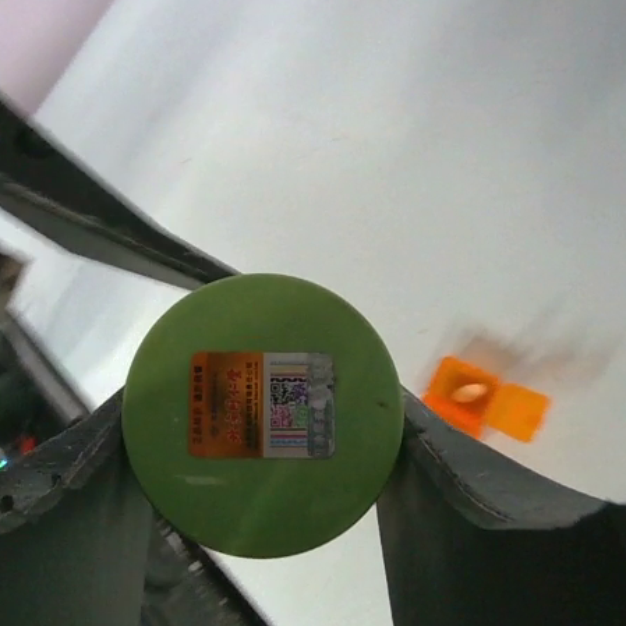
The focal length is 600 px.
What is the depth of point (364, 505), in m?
0.10
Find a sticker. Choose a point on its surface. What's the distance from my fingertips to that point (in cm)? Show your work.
Where the fingertips would meet: pixel (266, 388), depth ≈ 14.9 cm
Sticker: pixel (261, 393), depth ≈ 10.3 cm
Forward = object depth − fingertip depth = 10.3 − 14.9 = -4.6 cm
Right of the fingertips ≈ -0.1 cm
Down from the fingertips ≈ -0.4 cm
Distance = √(forward² + right² + down²) = √((-4.6)² + (-0.1)² + (-0.4)²) = 4.6 cm
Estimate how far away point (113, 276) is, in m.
0.55
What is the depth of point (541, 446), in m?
0.35
